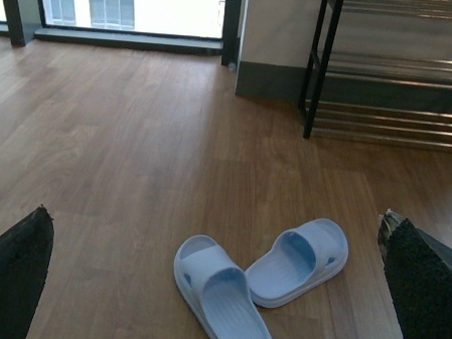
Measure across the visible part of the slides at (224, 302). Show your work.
Actual span ≈ 9.5 cm
Edges: (198, 320), (248, 288)
Apparent span = √((248 - 198)² + (320 - 288)²) = 59 px
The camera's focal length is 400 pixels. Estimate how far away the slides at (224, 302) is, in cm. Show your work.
Depth = focal length · actual span / apparent span = 400 · 9.5 / 59 = 64.4 cm
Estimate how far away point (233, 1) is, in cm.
144.6
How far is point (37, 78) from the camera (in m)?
1.384
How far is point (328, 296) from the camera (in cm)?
67.7
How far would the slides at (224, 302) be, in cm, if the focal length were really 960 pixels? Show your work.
Depth = focal length · actual span / apparent span = 960 · 9.5 / 59 = 154.6 cm
